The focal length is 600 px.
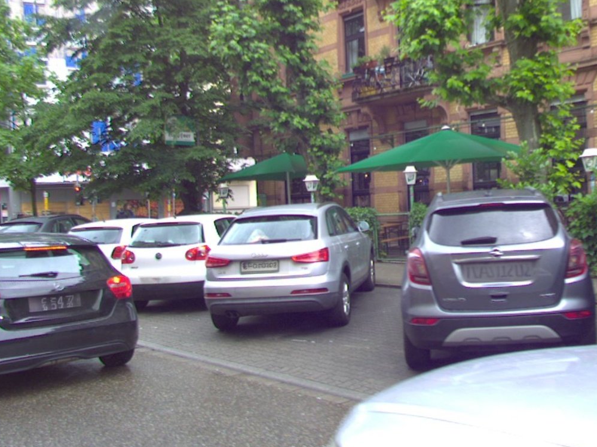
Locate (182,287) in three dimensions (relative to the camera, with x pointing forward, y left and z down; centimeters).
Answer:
(946, 173, 95)

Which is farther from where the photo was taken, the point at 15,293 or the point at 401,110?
the point at 401,110

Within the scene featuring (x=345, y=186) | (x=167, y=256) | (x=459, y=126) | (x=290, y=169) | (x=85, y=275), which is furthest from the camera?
(x=290, y=169)

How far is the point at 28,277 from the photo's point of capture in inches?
220

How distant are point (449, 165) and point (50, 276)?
10.1 meters

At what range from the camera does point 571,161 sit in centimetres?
1094

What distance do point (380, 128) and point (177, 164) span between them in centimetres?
613

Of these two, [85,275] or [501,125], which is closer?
[85,275]

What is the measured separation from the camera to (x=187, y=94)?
19906 mm

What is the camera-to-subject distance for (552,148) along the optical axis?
36.7 feet

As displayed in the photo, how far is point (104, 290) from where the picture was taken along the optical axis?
5877mm

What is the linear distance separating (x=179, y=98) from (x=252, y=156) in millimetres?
4622

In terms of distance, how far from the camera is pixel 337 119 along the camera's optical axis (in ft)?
52.8

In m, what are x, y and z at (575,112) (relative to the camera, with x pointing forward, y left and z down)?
(12.39, -6.09, -2.38)

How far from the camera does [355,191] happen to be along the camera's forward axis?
19.6 metres

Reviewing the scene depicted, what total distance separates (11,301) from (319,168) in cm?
1119

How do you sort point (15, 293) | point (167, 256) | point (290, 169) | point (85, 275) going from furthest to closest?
point (290, 169)
point (167, 256)
point (85, 275)
point (15, 293)

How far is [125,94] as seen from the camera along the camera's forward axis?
17918 mm

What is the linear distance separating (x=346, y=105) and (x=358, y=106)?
1.59 metres

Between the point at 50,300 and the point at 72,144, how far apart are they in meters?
17.5

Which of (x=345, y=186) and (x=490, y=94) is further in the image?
(x=345, y=186)

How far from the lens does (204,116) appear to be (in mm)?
20460

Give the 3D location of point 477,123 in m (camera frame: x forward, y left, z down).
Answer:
(15.78, -4.90, -2.68)
